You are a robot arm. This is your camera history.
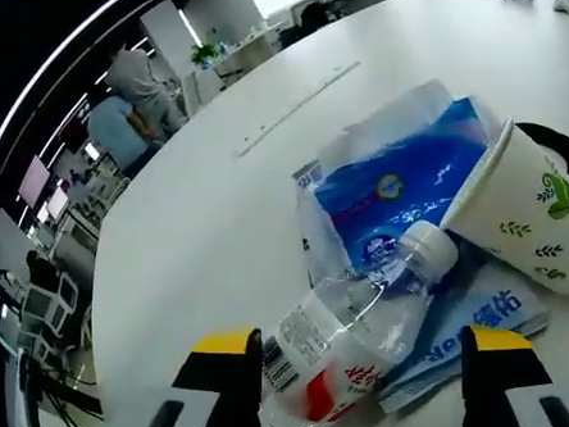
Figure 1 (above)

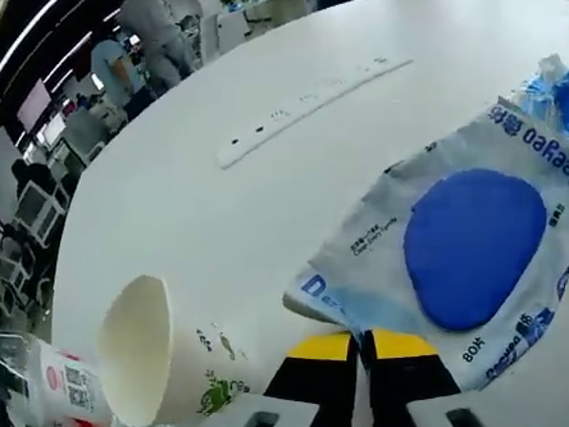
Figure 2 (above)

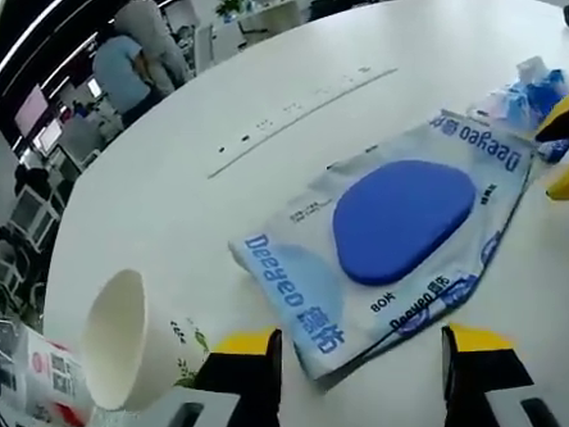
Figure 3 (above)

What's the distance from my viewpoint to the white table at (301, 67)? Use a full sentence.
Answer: From the viewpoint of this photo, the white table at (301, 67) is 43.6 cm away.
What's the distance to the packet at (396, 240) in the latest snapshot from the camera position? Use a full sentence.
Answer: The distance from the camera to the packet at (396, 240) in the latest snapshot comes out to 15.1 cm.
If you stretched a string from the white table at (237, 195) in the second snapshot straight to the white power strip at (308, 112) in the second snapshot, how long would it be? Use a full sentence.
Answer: The actual distance between the white table at (237, 195) in the second snapshot and the white power strip at (308, 112) in the second snapshot is close to 12.9 cm.
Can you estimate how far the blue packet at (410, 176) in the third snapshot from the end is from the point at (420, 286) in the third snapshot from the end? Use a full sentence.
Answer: The point at (420, 286) in the third snapshot from the end and the blue packet at (410, 176) in the third snapshot from the end are 7.9 cm apart.
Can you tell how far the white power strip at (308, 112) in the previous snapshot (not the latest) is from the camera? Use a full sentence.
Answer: As far as I can tell, the white power strip at (308, 112) in the previous snapshot (not the latest) is 30.0 cm from the camera.
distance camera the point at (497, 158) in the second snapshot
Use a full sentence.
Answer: Measured from the camera, the point at (497, 158) in the second snapshot is 14.1 cm away.
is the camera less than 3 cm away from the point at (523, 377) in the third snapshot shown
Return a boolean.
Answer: false
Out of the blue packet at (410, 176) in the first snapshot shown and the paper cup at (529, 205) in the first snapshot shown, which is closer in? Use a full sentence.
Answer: Weighing the blue packet at (410, 176) in the first snapshot shown against the paper cup at (529, 205) in the first snapshot shown for camera distance, the nearer is the paper cup.
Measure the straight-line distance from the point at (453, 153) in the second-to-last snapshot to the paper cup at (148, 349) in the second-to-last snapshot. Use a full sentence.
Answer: The real-world distance between the point at (453, 153) in the second-to-last snapshot and the paper cup at (148, 349) in the second-to-last snapshot is approximately 22.7 cm.
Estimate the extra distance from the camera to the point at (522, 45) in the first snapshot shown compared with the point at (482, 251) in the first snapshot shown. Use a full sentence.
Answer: The front-to-back separation from the point at (482, 251) in the first snapshot shown back to the point at (522, 45) in the first snapshot shown is 12.1 cm.
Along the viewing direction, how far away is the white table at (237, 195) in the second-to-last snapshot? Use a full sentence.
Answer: The estimated depth of the white table at (237, 195) in the second-to-last snapshot from the camera is 25.7 cm.
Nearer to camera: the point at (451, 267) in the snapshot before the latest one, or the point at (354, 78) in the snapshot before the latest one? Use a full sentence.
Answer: Between the point at (354, 78) in the snapshot before the latest one and the point at (451, 267) in the snapshot before the latest one, the nearer to the camera turns out to be the point at (451, 267) in the snapshot before the latest one.
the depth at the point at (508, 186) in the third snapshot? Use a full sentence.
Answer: Relative to the camera, the point at (508, 186) in the third snapshot sits at a depth of 13.9 cm.
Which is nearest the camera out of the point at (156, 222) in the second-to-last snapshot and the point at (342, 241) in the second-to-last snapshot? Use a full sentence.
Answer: The point at (156, 222) in the second-to-last snapshot and the point at (342, 241) in the second-to-last snapshot differ in depth, and the closer of them is the point at (342, 241) in the second-to-last snapshot.
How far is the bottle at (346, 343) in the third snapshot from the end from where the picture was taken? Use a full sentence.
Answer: The depth of the bottle at (346, 343) in the third snapshot from the end is 10.5 cm.
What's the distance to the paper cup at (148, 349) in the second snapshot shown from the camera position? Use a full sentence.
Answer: The distance from the camera to the paper cup at (148, 349) in the second snapshot shown comes out to 12.9 cm.
